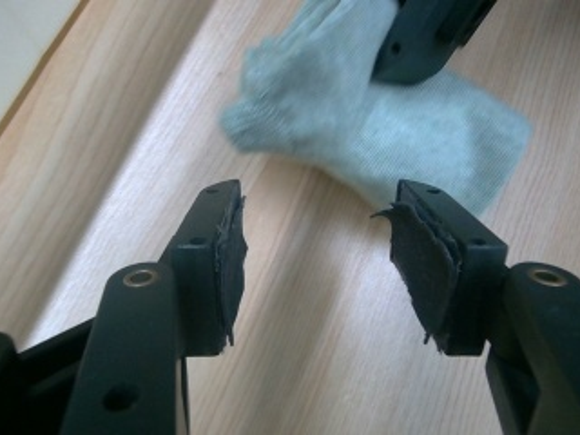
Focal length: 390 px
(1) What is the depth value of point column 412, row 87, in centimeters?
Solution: 11.2 centimeters
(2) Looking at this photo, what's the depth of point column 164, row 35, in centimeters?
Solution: 14.8 centimeters
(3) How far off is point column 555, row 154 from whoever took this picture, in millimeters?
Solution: 156 millimeters
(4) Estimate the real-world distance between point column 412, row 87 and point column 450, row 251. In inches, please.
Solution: 2.2 inches
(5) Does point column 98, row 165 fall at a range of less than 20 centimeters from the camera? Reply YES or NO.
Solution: YES
